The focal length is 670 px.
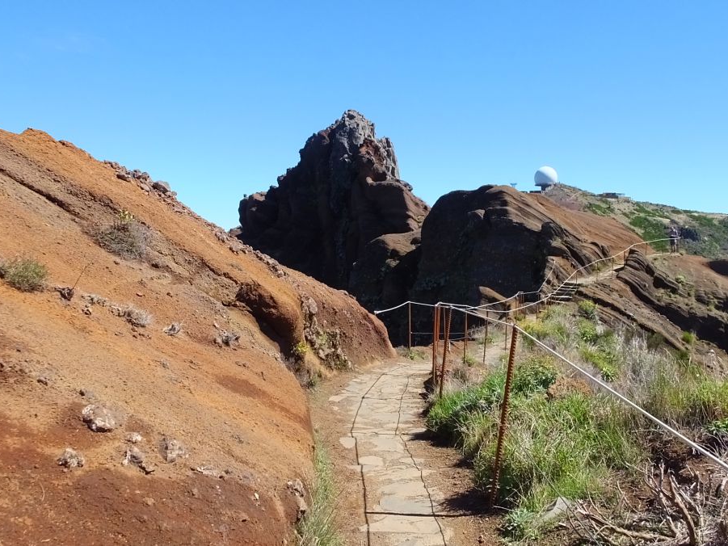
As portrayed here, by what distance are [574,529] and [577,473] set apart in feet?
2.63

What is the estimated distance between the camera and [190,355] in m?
7.27

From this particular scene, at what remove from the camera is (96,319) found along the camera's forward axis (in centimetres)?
647

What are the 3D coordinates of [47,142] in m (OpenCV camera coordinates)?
(-4.81, -1.98, 10.39)

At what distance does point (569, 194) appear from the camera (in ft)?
238

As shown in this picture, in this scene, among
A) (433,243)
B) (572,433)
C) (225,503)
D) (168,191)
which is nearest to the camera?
(225,503)

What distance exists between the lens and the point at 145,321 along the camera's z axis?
23.8ft

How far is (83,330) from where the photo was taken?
236 inches

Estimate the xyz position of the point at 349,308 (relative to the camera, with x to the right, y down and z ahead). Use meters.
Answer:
(-0.34, 0.85, 15.84)

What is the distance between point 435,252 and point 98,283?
26.8 meters

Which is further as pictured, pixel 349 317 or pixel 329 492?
pixel 349 317

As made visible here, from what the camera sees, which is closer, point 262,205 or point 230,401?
point 230,401

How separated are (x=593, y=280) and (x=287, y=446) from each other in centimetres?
2132

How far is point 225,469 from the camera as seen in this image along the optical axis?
4.92m

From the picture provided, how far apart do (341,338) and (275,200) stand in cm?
5062

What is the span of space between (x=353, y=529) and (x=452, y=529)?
85 cm

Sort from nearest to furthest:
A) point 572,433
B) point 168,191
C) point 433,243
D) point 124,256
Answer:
point 572,433 < point 124,256 < point 168,191 < point 433,243

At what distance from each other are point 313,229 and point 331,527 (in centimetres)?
5456

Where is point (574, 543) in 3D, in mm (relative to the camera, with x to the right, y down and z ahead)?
(1509, 1939, 4695)

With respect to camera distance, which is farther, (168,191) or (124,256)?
(168,191)

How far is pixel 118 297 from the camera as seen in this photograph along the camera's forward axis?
25.0 feet

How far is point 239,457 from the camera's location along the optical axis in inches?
209

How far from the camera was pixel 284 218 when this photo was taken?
61795 mm
